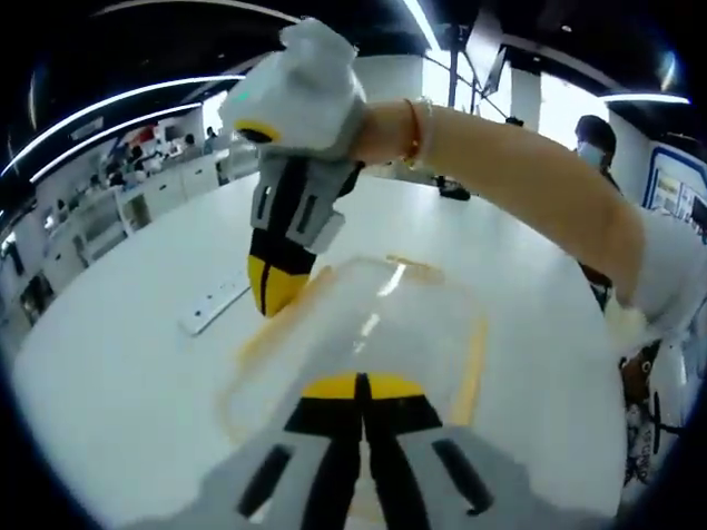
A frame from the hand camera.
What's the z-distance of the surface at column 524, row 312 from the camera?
25.3cm.

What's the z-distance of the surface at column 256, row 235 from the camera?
16.9cm.

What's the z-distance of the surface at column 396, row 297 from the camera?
29.2cm.

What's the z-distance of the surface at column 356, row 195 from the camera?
62.1cm.

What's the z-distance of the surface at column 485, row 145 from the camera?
13.1cm.

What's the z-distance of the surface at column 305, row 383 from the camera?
19.5cm.

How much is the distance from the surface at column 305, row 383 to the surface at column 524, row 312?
28.7cm.

